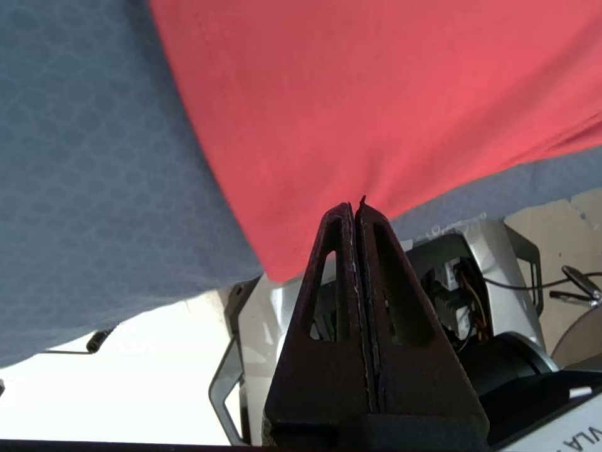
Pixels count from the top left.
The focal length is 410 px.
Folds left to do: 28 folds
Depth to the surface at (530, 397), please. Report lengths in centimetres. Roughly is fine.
37 centimeters.

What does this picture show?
A black gripper with its two fingers together points at a red cloth lying on a larger blue-grey patterned fabric, with silver and black robot hardware below.

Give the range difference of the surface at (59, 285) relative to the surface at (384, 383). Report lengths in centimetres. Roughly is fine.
10 centimeters.

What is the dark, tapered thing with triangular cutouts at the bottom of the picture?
It is the robot's gripper.

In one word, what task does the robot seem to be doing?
Folding

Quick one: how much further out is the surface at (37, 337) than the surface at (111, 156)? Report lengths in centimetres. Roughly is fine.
5 centimeters.

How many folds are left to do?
There are 28 folds left to do.

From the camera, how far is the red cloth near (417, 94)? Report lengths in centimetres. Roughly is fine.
17 centimeters.

